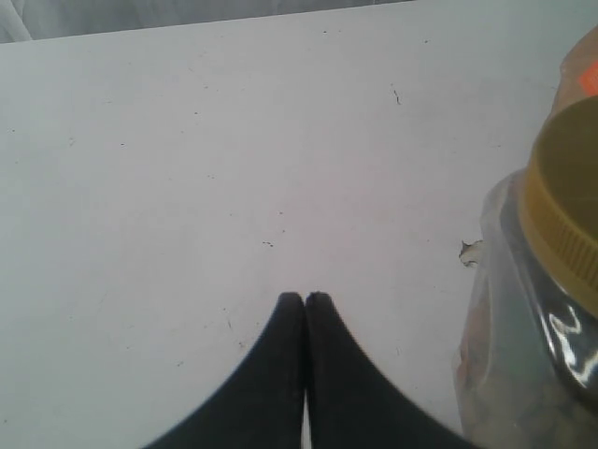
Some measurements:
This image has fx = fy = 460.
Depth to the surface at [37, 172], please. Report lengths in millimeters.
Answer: 412
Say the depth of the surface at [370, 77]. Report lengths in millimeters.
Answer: 484
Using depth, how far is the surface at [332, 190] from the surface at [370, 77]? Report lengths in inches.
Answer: 7
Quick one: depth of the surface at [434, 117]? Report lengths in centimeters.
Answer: 42
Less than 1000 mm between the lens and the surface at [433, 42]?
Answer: yes
